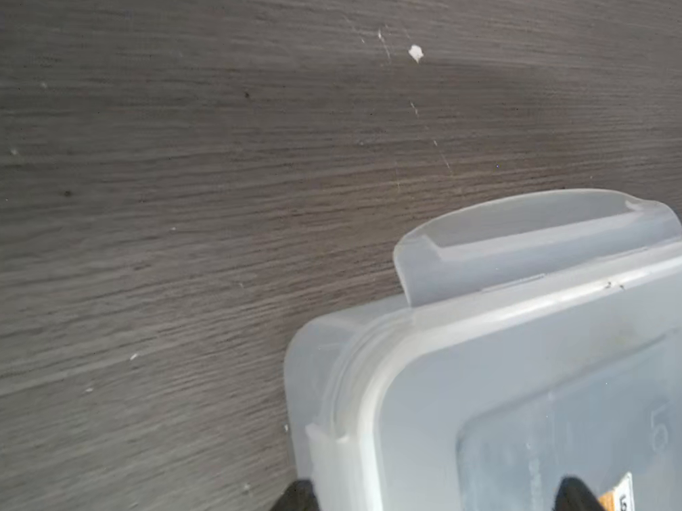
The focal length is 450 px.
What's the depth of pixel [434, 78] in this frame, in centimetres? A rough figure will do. About 22 centimetres from the camera.
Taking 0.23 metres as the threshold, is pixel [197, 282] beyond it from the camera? Nope.
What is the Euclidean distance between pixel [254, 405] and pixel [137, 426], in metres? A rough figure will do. Somewhere around 0.04 metres.
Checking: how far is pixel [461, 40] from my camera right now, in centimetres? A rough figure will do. I'd say 23 centimetres.
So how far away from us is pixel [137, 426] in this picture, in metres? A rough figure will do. Pixel [137, 426] sits about 0.17 metres away.
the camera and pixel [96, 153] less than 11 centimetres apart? Nope.
